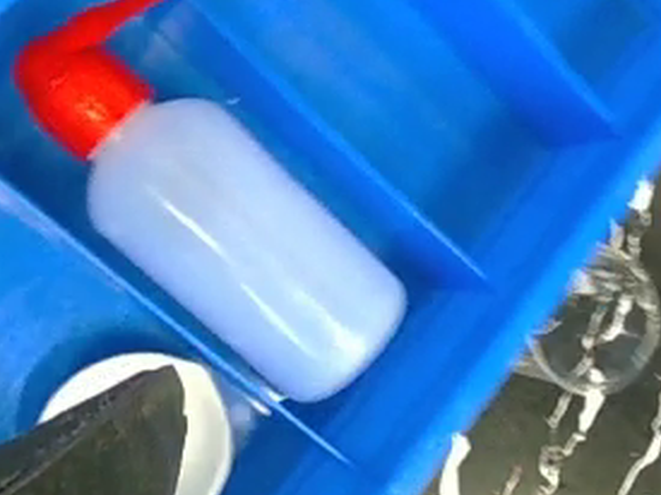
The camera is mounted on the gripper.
[INFO] viewer distance to point x=349, y=164: 33.2 centimetres
[INFO] distance from camera to point x=145, y=462: 13.4 centimetres
[INFO] distance from point x=635, y=373 to point x=275, y=219: 20.9 centimetres
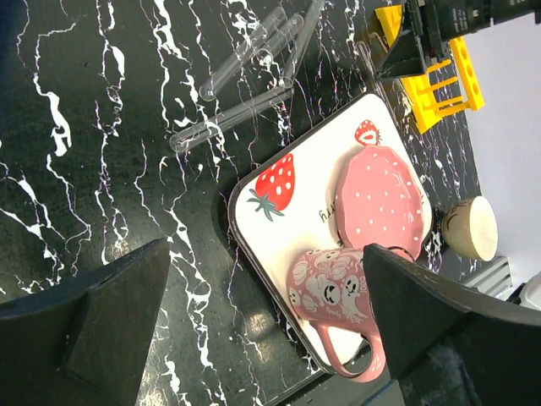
[INFO] viewer distance to point x=378, y=364: 29.0 centimetres
[INFO] distance from camera to point x=342, y=132: 47.2 centimetres
[INFO] distance from point x=378, y=374 to point x=378, y=364: 1.0 centimetres
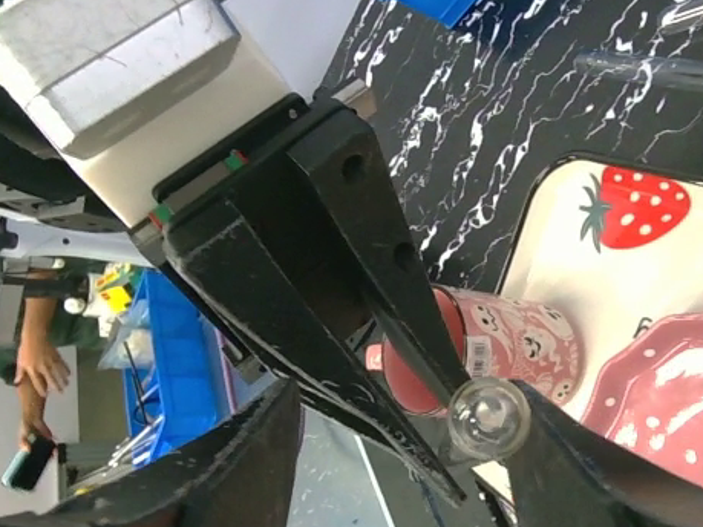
[INFO] viewer distance to point x=209, y=252: 15.6 centimetres
[INFO] distance from camera to point x=377, y=176: 17.0 centimetres
[INFO] distance from point x=225, y=242 to point x=663, y=351: 30.0 centimetres
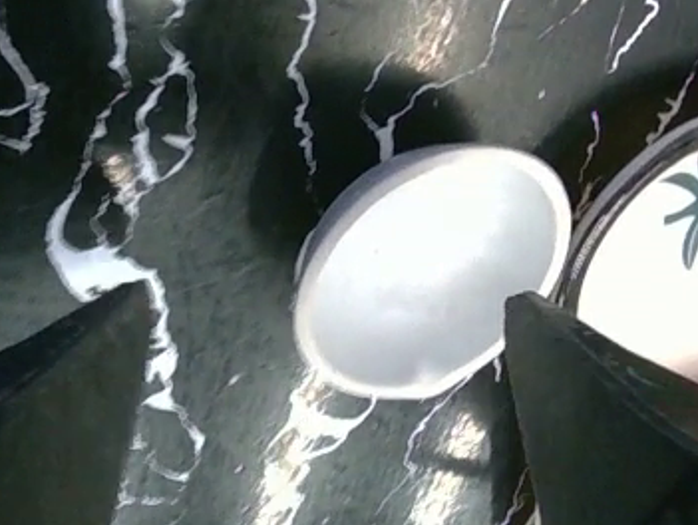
[INFO] viewer distance to point x=166, y=376: 18.3 centimetres
[INFO] distance from camera to point x=641, y=390: 9.7 centimetres
[INFO] distance from point x=358, y=261 to point x=211, y=404: 5.6 centimetres
